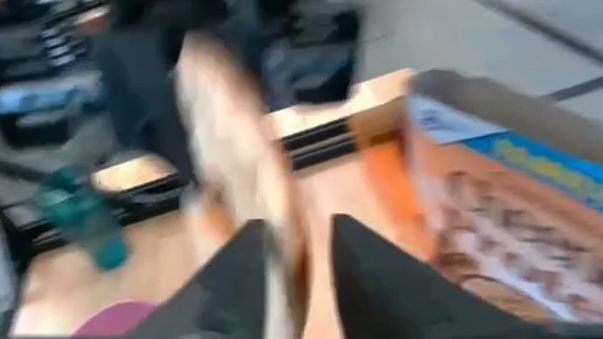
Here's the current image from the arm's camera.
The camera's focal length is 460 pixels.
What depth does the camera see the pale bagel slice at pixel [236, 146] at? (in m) 0.148
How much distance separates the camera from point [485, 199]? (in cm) 33.3
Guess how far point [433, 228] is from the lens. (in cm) 41.5
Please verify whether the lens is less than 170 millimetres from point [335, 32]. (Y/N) N
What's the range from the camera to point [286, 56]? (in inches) 8.8
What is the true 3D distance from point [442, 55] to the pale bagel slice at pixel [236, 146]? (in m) 2.565
